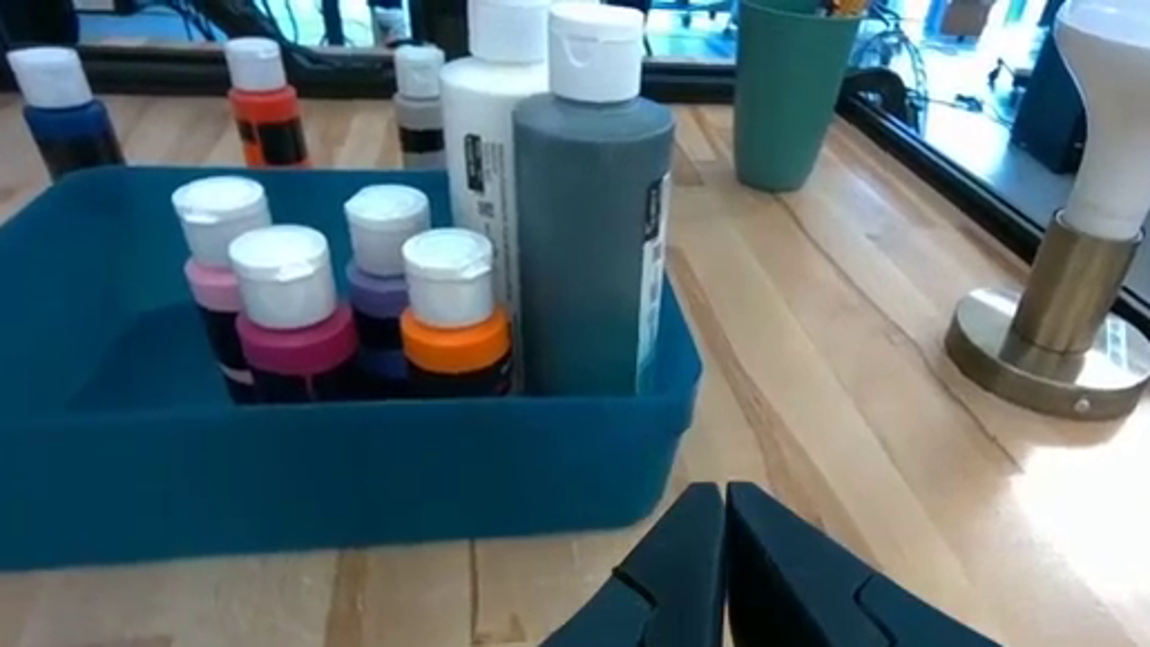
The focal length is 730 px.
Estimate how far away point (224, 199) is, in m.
0.232
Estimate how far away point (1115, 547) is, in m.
0.282
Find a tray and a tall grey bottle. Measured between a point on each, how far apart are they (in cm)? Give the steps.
Tray: at (119, 469), depth ≈ 20.8 cm
Tall grey bottle: at (590, 132), depth ≈ 20.3 cm
Gap across the image ≈ 16.7 cm
Depth gap = 20.8 - 20.3 = 0.5 cm
Straight-line distance = √(gap across the image² + depth gap²) = √(16.7² + 0.5²) = 16.7 cm
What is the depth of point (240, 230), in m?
0.232
